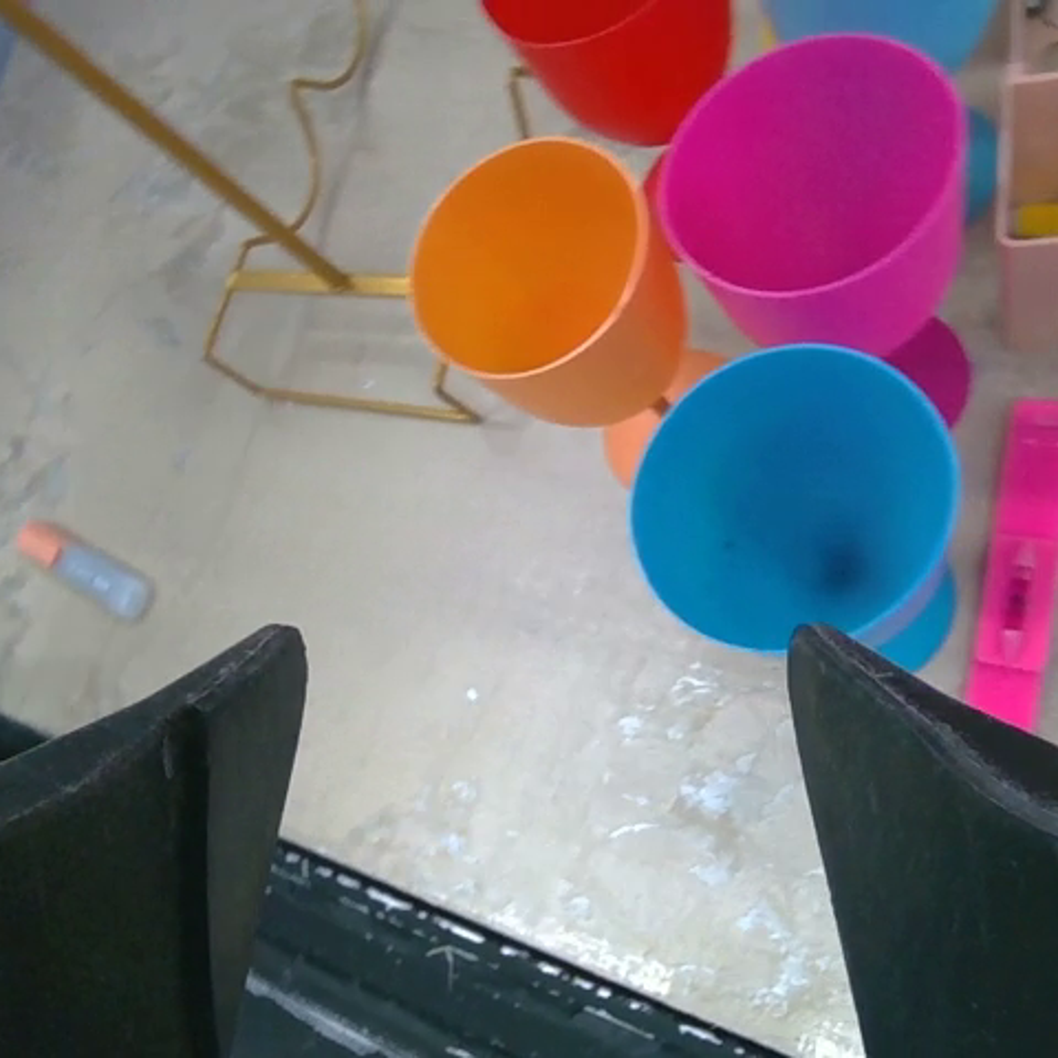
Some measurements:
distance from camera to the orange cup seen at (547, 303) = 36.0 cm
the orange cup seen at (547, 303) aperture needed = 8.2 cm
